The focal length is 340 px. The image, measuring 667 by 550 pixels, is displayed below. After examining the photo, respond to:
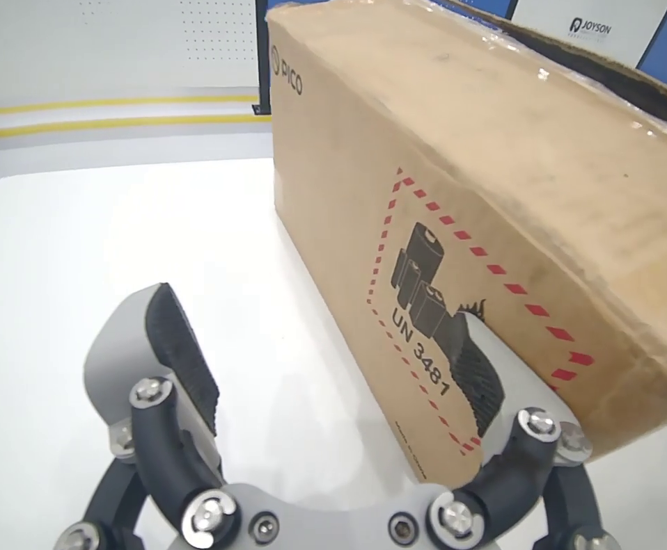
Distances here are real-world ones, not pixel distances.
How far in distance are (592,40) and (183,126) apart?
2.756m

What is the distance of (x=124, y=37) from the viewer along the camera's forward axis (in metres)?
1.560

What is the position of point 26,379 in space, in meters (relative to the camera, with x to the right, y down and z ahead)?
(-0.201, 0.068, 0.204)

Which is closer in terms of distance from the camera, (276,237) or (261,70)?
(276,237)

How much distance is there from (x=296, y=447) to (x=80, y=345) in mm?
169

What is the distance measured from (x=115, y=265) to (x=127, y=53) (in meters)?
1.890

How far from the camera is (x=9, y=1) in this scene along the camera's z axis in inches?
51.84

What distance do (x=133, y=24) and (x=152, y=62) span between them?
0.548ft

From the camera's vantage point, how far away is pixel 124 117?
66.65 inches

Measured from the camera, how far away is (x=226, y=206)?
352mm

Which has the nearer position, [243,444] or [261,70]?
[243,444]

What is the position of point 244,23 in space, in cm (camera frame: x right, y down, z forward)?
(-44.5, -125.6, 167.3)

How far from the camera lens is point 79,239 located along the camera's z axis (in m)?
0.295

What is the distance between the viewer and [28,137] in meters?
1.522

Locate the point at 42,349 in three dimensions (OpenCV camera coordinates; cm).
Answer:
(-20.2, 5.1, 22.0)

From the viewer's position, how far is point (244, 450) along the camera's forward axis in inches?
7.51

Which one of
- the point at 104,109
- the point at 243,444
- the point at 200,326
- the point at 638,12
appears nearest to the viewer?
the point at 243,444

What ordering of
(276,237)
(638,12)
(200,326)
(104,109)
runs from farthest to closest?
1. (638,12)
2. (104,109)
3. (276,237)
4. (200,326)

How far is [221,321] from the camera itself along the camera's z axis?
252 millimetres

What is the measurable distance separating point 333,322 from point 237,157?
154.6 centimetres

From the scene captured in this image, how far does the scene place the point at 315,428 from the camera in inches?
8.01

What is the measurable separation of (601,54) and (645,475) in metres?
3.232
